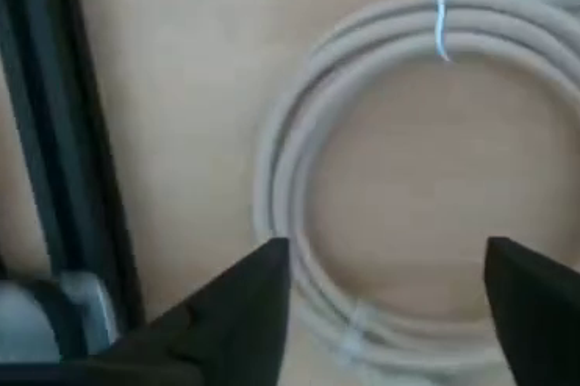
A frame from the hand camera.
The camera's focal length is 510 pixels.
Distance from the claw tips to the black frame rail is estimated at 126 mm.
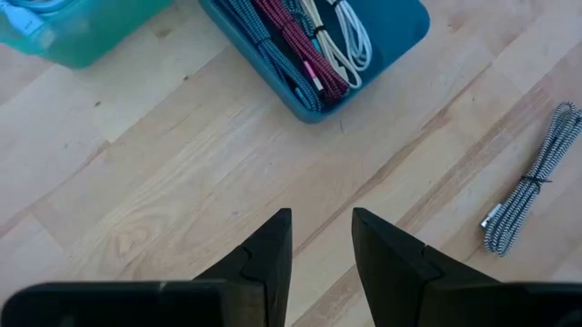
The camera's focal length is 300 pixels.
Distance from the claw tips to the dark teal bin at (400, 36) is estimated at 220 mm.
